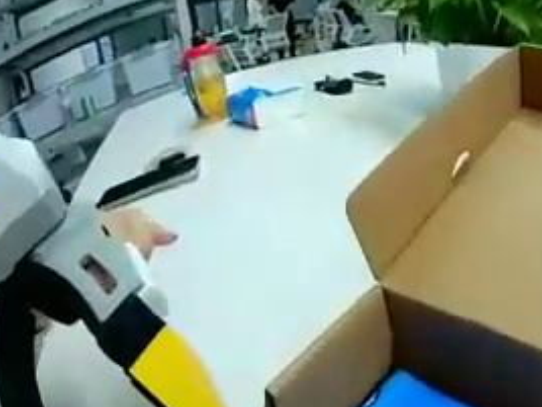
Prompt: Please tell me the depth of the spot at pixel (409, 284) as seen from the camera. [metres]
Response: 0.152 metres

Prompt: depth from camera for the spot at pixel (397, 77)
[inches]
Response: 37.2 inches

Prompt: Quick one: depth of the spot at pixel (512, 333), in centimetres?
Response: 11.9 centimetres

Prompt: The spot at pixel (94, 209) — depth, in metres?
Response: 0.176 metres

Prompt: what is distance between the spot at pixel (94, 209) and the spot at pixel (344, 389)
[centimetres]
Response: 12.9 centimetres

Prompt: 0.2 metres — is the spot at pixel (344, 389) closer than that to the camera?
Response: Yes

